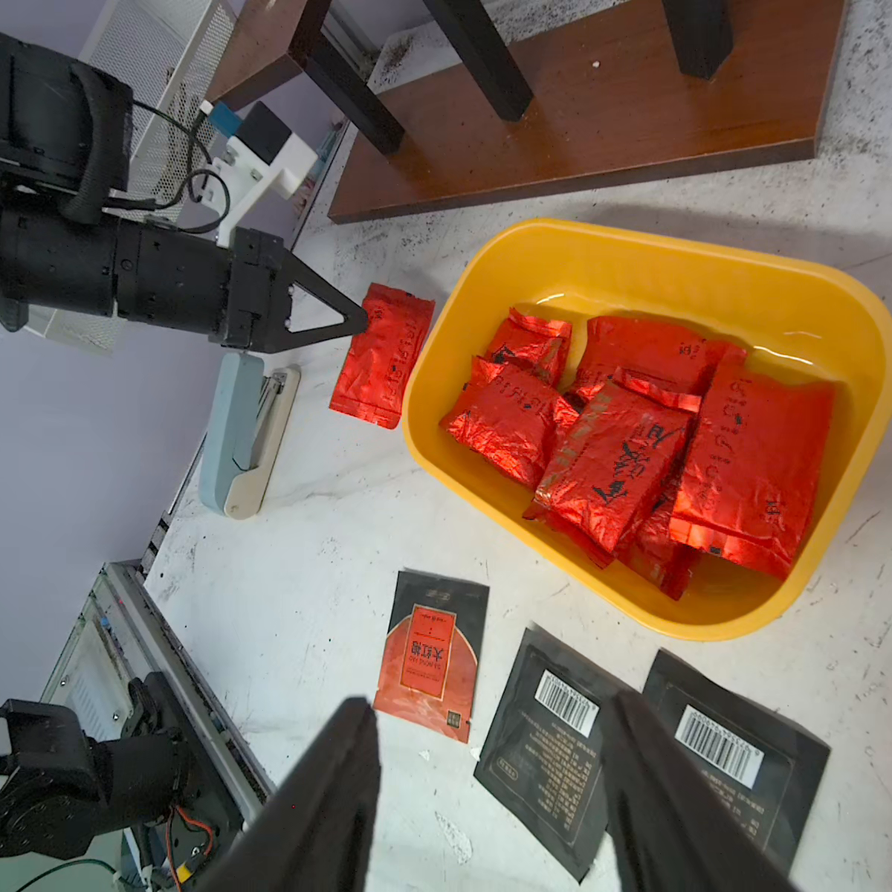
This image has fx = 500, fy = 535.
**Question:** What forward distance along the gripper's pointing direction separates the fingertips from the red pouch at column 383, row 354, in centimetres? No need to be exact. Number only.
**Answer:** 31

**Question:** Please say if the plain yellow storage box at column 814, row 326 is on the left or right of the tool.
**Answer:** right

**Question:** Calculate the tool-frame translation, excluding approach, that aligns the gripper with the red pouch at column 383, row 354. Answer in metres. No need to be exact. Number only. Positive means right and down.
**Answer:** [-0.08, 0.03]

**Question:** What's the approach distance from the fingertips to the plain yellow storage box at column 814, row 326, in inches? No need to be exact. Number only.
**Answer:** 7

